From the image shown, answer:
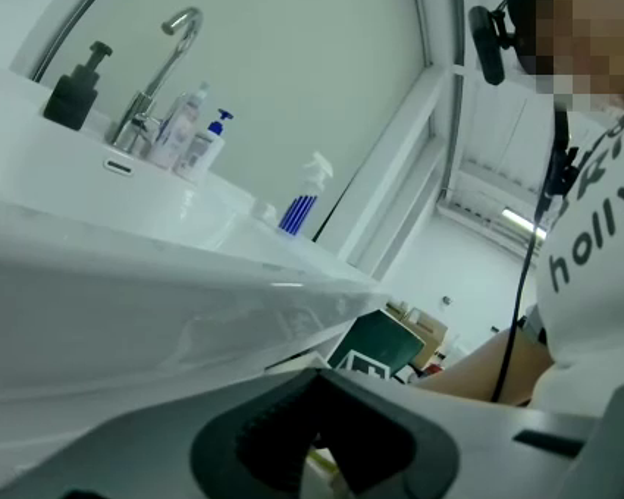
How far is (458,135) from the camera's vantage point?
214.3 centimetres

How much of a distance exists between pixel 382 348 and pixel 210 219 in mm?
938

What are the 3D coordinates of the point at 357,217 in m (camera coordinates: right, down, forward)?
(0.309, -0.217, 1.485)

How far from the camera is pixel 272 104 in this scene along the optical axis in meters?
0.76

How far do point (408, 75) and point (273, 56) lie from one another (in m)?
1.26

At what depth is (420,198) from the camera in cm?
291.0

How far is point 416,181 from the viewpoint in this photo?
7.508ft

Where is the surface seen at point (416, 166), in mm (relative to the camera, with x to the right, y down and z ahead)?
(1174, -955, 2304)

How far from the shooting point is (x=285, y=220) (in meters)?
0.61

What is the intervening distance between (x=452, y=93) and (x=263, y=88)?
201.1cm

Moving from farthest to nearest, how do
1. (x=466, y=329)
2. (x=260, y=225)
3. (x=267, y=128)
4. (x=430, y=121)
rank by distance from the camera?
1. (x=466, y=329)
2. (x=430, y=121)
3. (x=267, y=128)
4. (x=260, y=225)

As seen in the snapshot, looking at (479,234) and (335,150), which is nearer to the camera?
(335,150)

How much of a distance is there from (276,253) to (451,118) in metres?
2.63

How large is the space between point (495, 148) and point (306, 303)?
10.569ft

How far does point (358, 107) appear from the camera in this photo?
114.0 centimetres

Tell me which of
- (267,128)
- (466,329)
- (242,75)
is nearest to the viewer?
(242,75)

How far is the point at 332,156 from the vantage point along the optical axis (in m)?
1.21

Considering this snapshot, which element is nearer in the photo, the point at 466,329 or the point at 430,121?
the point at 430,121

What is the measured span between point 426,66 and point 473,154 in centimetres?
159.5

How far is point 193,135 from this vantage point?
414mm

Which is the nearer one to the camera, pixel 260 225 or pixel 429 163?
pixel 260 225

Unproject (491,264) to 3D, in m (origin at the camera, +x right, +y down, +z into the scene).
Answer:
(3.160, 0.241, 3.257)

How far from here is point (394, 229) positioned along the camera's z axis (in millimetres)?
2307
